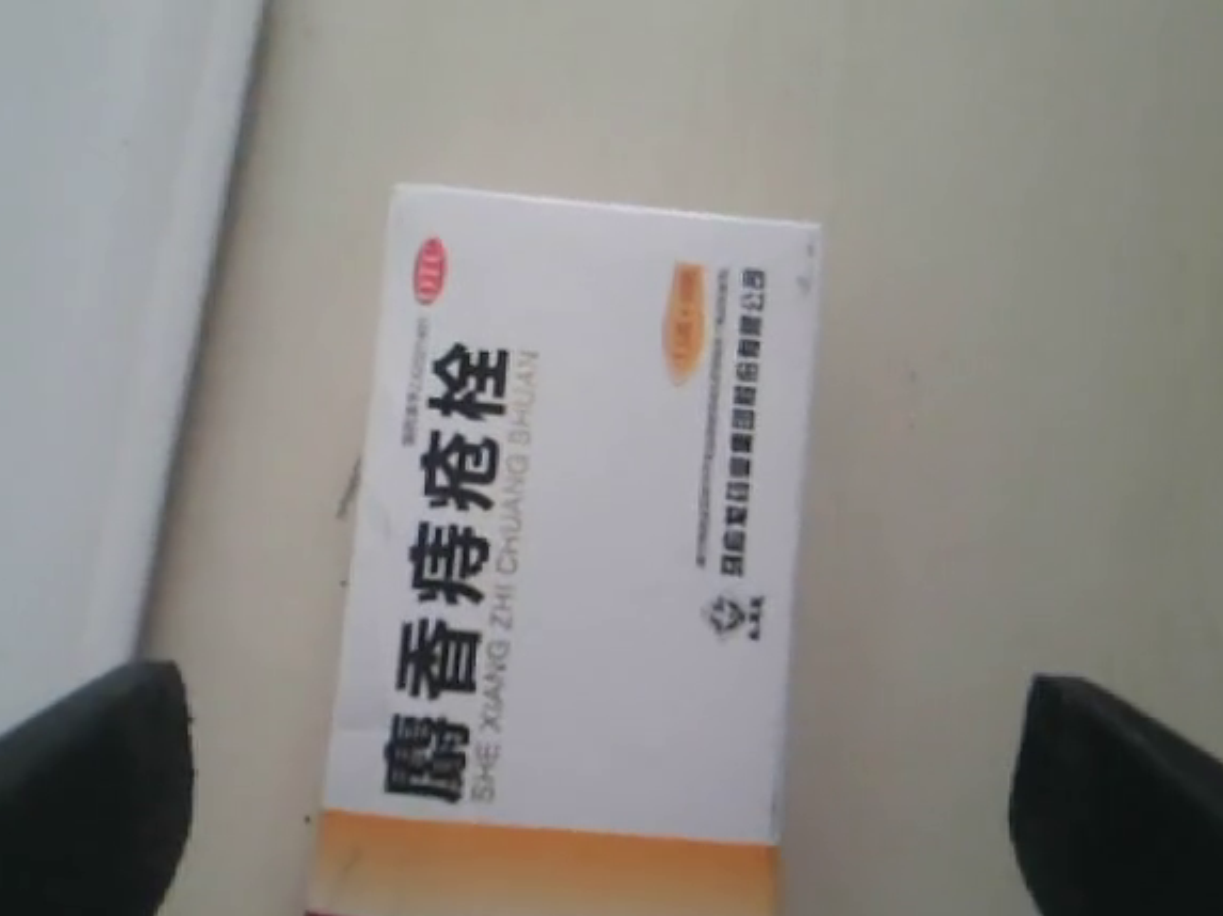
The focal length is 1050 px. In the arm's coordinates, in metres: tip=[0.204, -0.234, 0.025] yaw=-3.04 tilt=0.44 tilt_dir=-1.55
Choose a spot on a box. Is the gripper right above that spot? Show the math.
Box: pixel (592, 556)
Spot straight below the gripper: (621, 745)
Gap right in the image ≈ -0.003 m
Gap up in the image ≈ 0.021 m
Image right, in the arm's axes = (cos(yaw), sin(yaw)) = (cos(-3.04), sin(-3.04)) = (-0.995, -0.101)
Image up, in the arm's axes = (-sin(yaw), cos(yaw)) = (0.101, -0.995)
Move = gap right · image right + gap up · image up = -0.003 · (-0.995, -0.101) + 0.021 · (0.101, -0.995) = (0.005, -0.021) m
Goal = tip + move = (0.204, -0.234) + (0.005, -0.021) = (0.209, -0.255) m
Length of the move = √(0.005² + (-0.021)²) = 0.022 m
Lined up (within 0.02 m)? 0.022 ≥ 0.02, so no
